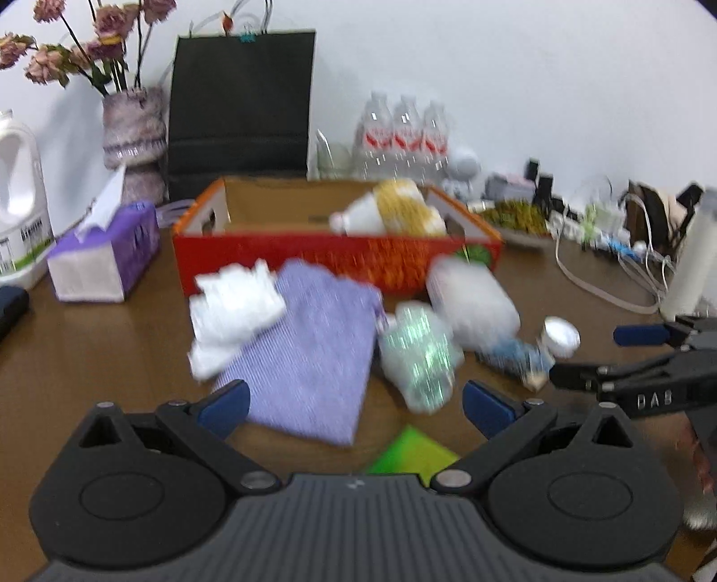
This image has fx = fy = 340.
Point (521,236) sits 19.1 inches from the camera.
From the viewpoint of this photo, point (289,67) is 18.0 inches away.
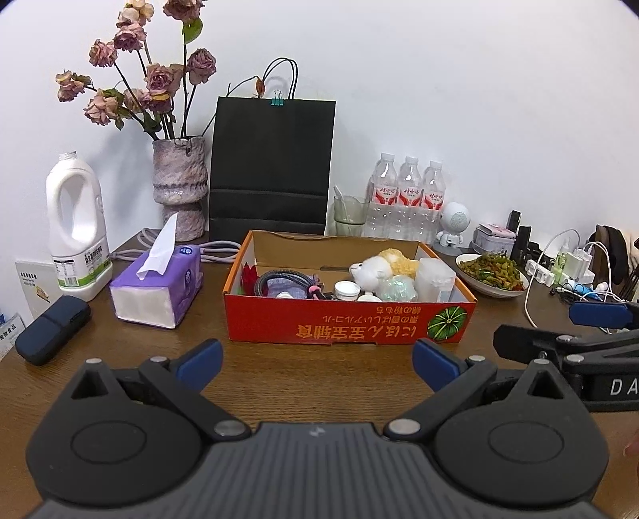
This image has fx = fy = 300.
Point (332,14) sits 20.7 inches from the camera.
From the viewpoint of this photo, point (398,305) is 13.8 inches away.
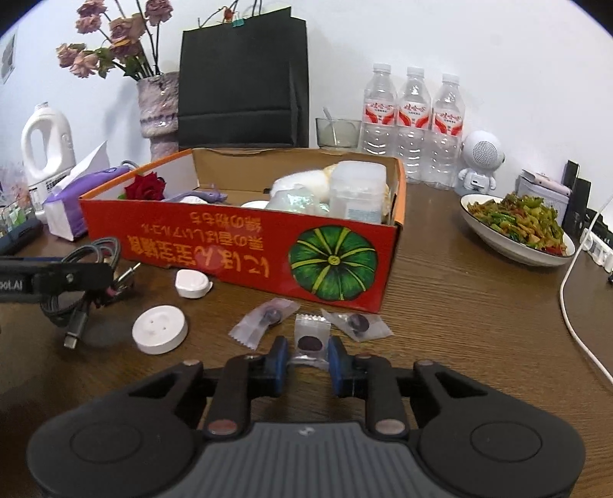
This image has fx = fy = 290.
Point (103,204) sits 8.6 inches from the camera.
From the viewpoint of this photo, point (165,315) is 7.3 inches away.
